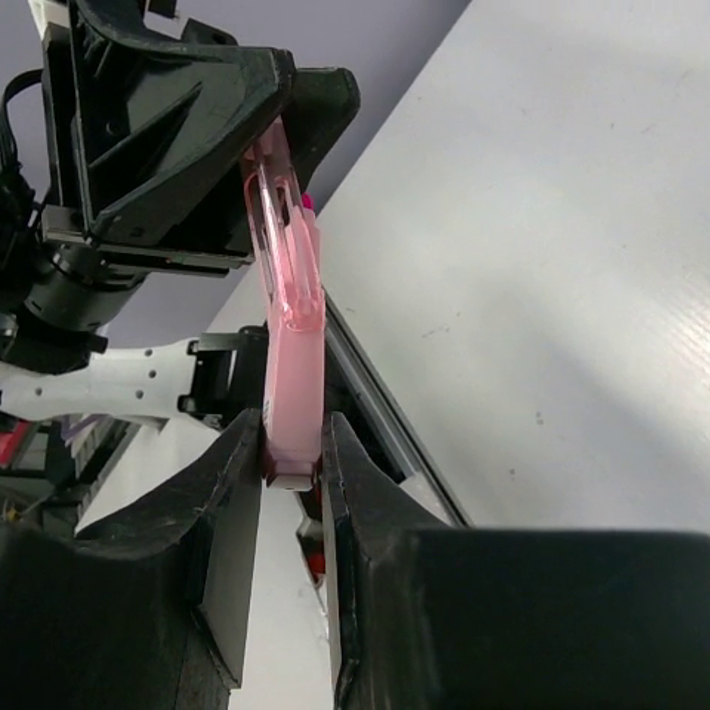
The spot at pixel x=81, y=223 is 31.3 centimeters above the work surface.
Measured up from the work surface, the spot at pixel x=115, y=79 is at 31.9 centimeters.
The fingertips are 26.4 centimeters off the work surface.
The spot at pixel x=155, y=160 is 30.3 centimeters above the work surface.
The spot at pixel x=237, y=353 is 13.7 centimeters above the work surface.
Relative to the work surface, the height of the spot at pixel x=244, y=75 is 30.2 centimeters.
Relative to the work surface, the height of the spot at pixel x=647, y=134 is 0.0 centimeters.
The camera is 35.2 centimeters above the work surface.
